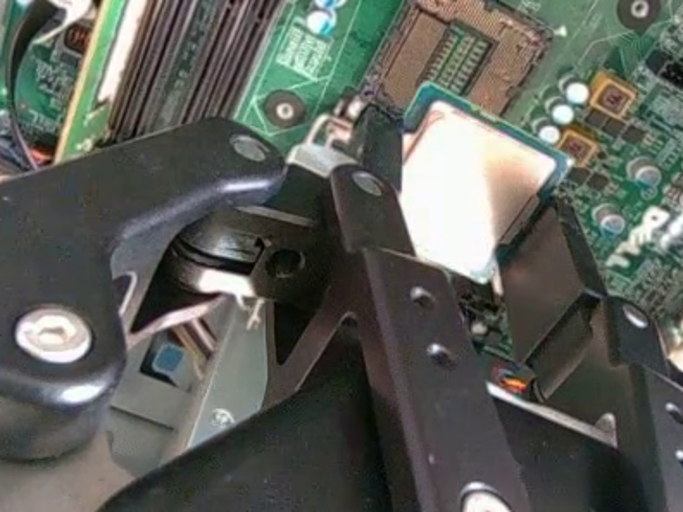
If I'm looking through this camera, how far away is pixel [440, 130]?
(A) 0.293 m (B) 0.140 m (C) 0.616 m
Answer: (B)
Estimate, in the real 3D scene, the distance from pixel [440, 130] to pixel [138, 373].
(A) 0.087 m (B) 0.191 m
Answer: (B)
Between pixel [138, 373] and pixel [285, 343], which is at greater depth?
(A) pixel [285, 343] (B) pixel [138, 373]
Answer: (B)
